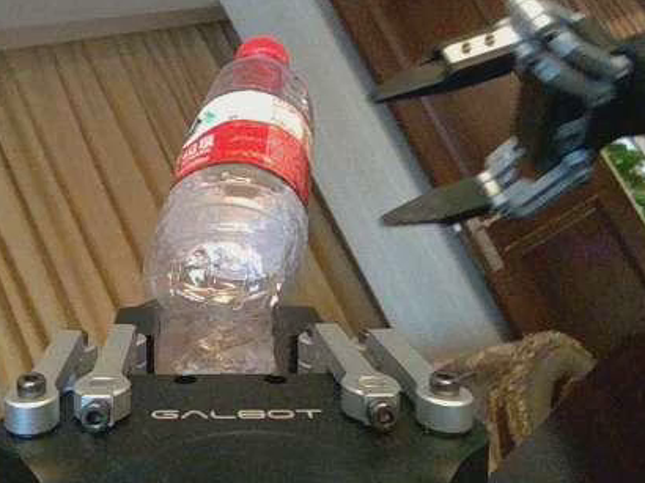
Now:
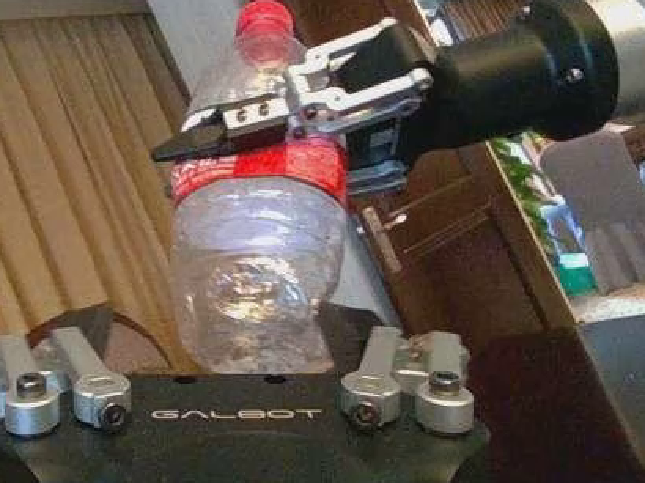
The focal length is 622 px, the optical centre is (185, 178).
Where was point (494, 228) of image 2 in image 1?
[604, 221]
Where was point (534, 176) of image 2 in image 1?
[643, 164]
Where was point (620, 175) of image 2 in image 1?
out of view
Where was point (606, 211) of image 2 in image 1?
out of view
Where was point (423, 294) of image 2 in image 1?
[529, 292]
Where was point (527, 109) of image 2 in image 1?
out of view
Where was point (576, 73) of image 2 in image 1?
out of view
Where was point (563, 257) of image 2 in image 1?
out of view
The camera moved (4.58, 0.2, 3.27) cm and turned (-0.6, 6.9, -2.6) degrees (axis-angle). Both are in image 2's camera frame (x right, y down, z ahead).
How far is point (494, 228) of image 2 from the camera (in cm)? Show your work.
In image 1: (604, 221)
Lens distortion: small
Corrected for the turn = (604, 221) rotated by (0.6, -6.9, 2.6) degrees = (501, 228)
Shift in x = 501 - 494 = 7 px, too small to triangulate
Depth: about 242.6 cm
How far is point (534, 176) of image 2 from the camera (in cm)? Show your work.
In image 1: (643, 164)
Lens distortion: small
Corrected for the turn = (643, 164) rotated by (0.6, -6.9, 2.6) degrees = (537, 176)
Shift in x = 537 - 534 = 3 px, too small to triangulate
Depth: about 243.0 cm
